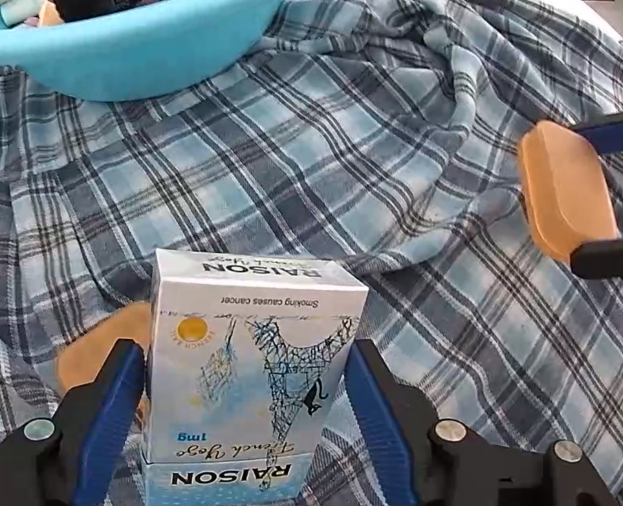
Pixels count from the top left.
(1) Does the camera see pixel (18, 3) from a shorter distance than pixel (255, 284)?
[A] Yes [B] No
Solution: [B]
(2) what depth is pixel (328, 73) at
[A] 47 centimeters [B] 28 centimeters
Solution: [B]
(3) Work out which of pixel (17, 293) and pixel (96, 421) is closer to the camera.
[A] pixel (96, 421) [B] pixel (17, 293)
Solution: [A]
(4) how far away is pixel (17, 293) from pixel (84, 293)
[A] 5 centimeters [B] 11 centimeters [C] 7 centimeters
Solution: [A]
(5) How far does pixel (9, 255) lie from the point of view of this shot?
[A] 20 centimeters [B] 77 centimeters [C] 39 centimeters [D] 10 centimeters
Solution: [A]
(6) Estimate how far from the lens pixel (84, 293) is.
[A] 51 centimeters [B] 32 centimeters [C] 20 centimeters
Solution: [C]
